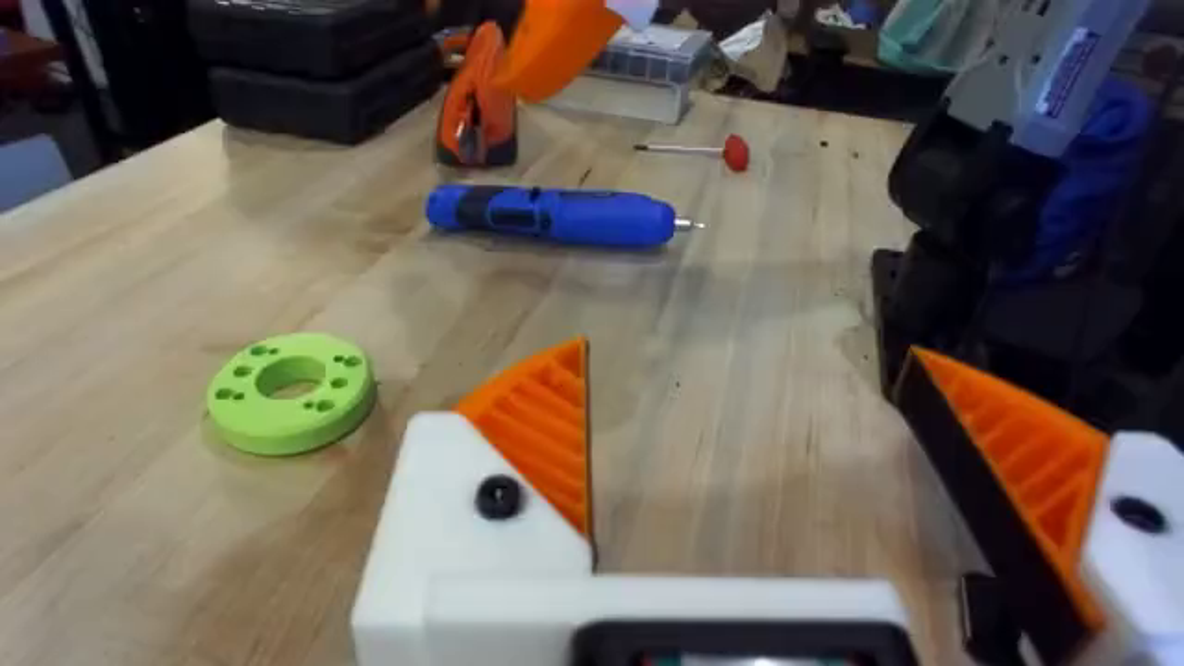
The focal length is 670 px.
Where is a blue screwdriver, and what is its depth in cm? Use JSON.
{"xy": [552, 215], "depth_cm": 54.0}
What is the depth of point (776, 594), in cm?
10.3
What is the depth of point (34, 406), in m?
0.382
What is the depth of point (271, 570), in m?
0.309
